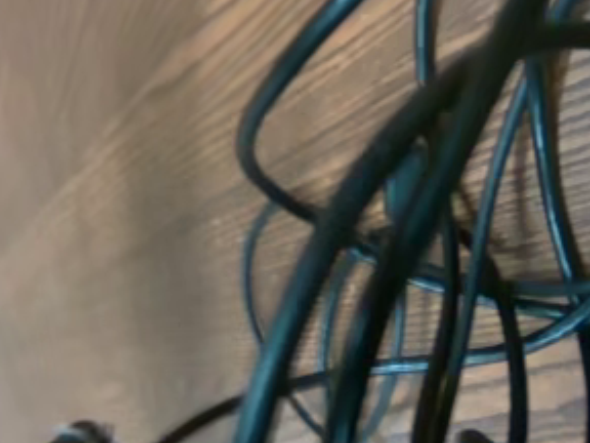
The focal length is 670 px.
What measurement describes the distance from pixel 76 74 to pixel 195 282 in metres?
0.162

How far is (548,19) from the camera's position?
0.536 ft

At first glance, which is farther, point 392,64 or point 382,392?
point 382,392

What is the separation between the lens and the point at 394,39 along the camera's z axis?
20.9cm

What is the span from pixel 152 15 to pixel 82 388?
431mm

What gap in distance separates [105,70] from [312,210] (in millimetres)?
189

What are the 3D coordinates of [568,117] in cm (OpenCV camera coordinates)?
(7.0, -2.7, 17.1)

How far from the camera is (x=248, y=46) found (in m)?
0.270

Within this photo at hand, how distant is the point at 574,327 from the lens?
0.596 feet

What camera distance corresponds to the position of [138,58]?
351mm

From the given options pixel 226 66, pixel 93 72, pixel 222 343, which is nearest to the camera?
pixel 226 66

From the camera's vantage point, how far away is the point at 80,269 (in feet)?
1.761

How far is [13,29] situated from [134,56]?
202 mm

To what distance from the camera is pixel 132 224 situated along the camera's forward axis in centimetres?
42.2

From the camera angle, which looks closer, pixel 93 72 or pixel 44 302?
pixel 93 72

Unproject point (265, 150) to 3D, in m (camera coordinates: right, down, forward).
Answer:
(-0.013, -0.030, 0.282)

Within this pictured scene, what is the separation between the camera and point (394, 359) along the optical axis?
24.8cm

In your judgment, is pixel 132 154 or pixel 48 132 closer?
pixel 132 154

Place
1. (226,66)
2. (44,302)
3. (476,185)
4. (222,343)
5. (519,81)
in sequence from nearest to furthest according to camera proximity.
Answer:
1. (519,81)
2. (476,185)
3. (226,66)
4. (222,343)
5. (44,302)

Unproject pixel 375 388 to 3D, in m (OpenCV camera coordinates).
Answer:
(0.032, 0.067, 0.268)

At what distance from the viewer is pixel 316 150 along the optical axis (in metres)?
0.255

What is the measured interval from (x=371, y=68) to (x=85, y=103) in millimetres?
263

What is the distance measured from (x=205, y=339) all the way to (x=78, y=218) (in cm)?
18.0
